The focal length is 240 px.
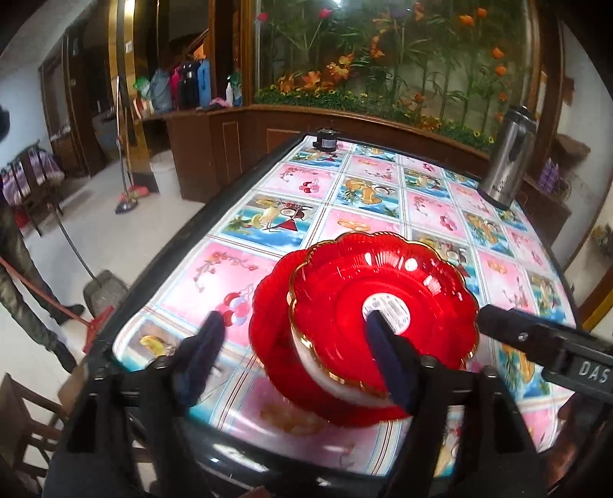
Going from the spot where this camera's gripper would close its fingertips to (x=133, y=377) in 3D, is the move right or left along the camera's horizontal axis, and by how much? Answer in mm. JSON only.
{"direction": "left", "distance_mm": 61}

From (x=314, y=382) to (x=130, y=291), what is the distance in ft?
0.857

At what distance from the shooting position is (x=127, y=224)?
1.550 m

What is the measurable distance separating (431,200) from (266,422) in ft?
1.670

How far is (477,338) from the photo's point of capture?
5.11 inches

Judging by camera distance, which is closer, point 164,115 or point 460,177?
point 460,177

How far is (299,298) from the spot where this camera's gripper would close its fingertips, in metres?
0.045

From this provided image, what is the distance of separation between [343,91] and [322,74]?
0.162 m

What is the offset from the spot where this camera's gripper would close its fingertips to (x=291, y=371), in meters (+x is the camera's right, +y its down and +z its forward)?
(-0.002, 0.057, 0.033)

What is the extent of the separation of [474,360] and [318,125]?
1.389 meters

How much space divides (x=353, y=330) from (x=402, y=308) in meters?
0.053

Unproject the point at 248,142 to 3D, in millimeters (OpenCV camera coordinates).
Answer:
(-314, -740, 1473)

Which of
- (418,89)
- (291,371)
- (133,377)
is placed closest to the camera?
(133,377)

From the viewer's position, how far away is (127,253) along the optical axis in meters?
1.325

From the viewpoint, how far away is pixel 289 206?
40.7cm

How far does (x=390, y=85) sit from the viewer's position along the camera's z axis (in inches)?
40.92

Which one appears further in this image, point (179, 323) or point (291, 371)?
point (179, 323)

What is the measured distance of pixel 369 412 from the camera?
13.6cm

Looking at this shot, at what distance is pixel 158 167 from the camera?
1618 millimetres

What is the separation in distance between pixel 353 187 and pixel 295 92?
111.8cm

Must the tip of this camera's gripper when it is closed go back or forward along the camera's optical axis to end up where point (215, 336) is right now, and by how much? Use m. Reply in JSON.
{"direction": "back", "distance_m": 0.031}

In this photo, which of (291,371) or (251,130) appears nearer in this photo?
(291,371)

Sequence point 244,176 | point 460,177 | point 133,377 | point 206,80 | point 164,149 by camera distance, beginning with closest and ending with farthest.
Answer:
point 133,377 → point 244,176 → point 460,177 → point 206,80 → point 164,149

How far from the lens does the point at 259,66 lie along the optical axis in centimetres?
115.6

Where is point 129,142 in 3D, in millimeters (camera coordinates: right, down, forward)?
(-1513, -997, 1601)

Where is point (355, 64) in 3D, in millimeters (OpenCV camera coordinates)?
(345, -1048, 991)

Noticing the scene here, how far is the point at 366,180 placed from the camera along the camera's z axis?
49.9cm
